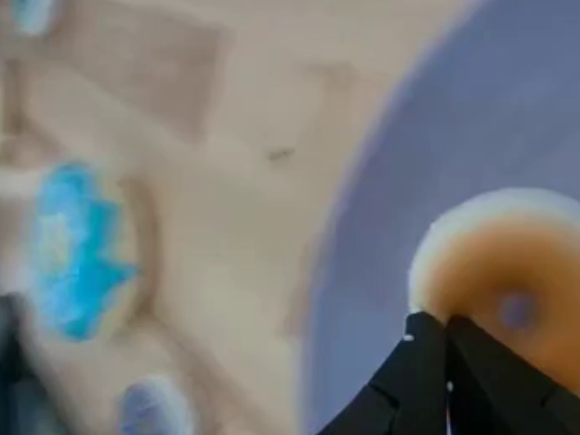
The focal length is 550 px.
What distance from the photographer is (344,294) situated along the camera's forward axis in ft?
0.456

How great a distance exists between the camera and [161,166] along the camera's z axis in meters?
0.257

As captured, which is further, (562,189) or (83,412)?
(83,412)

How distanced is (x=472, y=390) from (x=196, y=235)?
6.77 inches

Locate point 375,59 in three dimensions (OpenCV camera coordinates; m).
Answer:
(0.025, -0.046, 0.159)

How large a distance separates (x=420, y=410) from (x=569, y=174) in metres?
0.070

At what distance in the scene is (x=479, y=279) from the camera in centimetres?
10.9

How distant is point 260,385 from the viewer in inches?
7.89

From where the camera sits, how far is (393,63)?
0.505ft

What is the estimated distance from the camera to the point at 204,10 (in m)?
0.231

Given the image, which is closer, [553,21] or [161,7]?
[553,21]

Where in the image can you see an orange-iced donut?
(535, 294)

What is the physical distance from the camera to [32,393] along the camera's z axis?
0.389 metres

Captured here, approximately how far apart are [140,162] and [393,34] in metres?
0.156

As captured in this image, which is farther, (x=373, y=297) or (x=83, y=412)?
(x=83, y=412)

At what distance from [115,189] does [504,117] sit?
0.191 meters

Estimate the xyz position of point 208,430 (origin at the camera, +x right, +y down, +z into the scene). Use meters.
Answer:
(-0.032, 0.085, 0.224)

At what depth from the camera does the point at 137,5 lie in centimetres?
27.6
